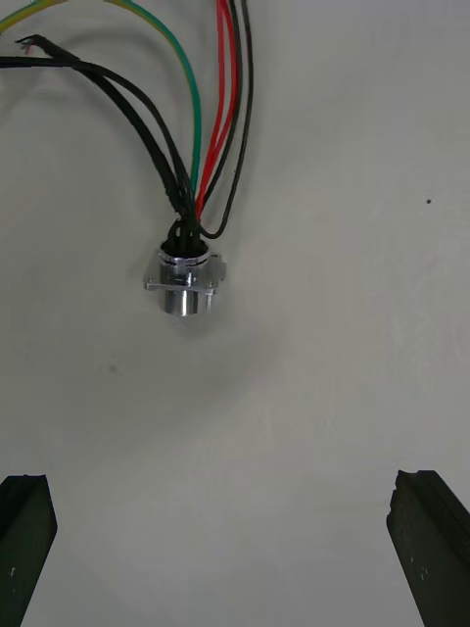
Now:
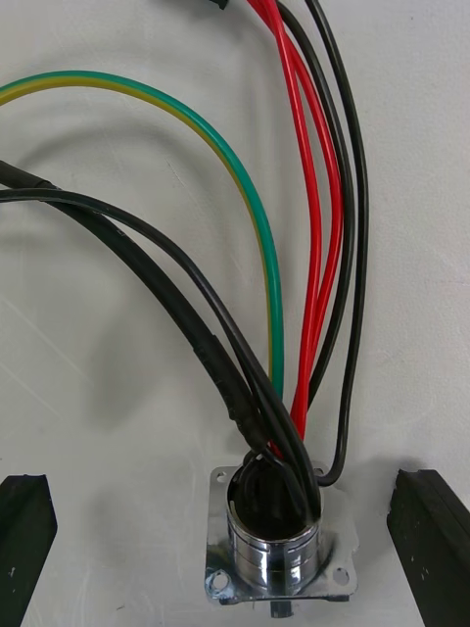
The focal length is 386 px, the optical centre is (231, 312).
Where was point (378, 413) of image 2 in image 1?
[257, 234]
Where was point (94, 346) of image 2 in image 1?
[100, 179]
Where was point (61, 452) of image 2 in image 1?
[71, 246]
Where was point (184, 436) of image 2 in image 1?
[148, 240]
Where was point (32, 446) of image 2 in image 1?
[53, 241]
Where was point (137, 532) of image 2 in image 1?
[113, 299]
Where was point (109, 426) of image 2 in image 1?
[103, 231]
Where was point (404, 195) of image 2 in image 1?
[285, 109]
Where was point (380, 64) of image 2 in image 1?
[282, 30]
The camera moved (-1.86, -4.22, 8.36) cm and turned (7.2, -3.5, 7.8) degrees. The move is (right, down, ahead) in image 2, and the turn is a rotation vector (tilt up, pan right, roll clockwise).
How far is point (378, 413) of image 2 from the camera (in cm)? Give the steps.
Same point in image 1: (257, 234)
Lens distortion: small
Without the rotation = (257, 234) rotated by (-7.2, 3.5, -7.8) degrees = (273, 279)
Parallax in y = 279 − 413 = -134 px
Pixels from centre = 279 − 312 = -33 px
Depth = (focal length × move down − pixels from centre × move ahead) / parallax = (386 × (-4.22) − (-33) × 8.36) / (-134) = (-1628.92 − (-275.88)) / (-134) = -1353.04 / (-134) = 10.1 cm
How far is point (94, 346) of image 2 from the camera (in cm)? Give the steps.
Same point in image 1: (100, 179)
Lens distortion: small
Without the rotation = (100, 179) rotated by (-7.2, 3.5, -7.8) degrees = (117, 249)
Parallax in y = 249 − 346 = -97 px
Pixels from centre = 249 − 312 = -63 px
Depth = (focal length × move down − pixels from centre × move ahead) / parallax = (386 × (-4.22) − (-63) × 8.36) / (-97) = (-1628.92 − (-526.68)) / (-97) = -1102.24 / (-97) = 11.4 cm
